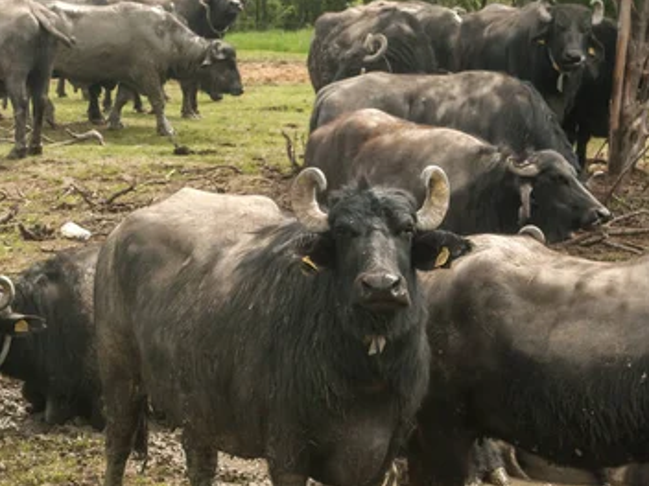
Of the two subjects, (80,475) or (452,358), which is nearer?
(452,358)

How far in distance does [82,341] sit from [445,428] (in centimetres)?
423

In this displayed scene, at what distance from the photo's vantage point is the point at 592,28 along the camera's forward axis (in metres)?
18.6

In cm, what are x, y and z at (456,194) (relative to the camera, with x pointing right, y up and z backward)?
(101, 38, -1189)

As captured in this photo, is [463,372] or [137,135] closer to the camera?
[463,372]

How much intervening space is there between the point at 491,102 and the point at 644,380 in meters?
7.30

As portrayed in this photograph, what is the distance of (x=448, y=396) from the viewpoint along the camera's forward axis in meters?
7.59

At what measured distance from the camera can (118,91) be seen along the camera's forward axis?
23794 mm

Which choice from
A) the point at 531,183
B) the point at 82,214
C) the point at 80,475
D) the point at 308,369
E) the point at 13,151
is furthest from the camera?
the point at 13,151

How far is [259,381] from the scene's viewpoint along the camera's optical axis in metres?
7.14

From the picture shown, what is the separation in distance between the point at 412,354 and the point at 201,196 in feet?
7.13

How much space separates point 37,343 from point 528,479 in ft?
12.1

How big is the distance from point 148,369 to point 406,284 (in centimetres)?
190

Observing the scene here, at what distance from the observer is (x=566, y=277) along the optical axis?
300 inches

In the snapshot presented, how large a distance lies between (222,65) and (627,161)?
32.5ft

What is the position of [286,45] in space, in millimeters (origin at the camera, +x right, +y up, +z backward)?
(-1021, 5375, -42161)

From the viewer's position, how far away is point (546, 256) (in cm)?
789

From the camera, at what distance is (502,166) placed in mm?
11811

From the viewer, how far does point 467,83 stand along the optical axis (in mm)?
14584

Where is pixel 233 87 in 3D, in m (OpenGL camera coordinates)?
(-1.49, 2.55, -25.46)

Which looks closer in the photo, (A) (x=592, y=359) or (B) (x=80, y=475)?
(A) (x=592, y=359)

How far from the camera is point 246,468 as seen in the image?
31.9 ft

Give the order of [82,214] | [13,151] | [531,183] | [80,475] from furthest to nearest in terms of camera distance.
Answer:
[13,151] > [82,214] > [531,183] > [80,475]
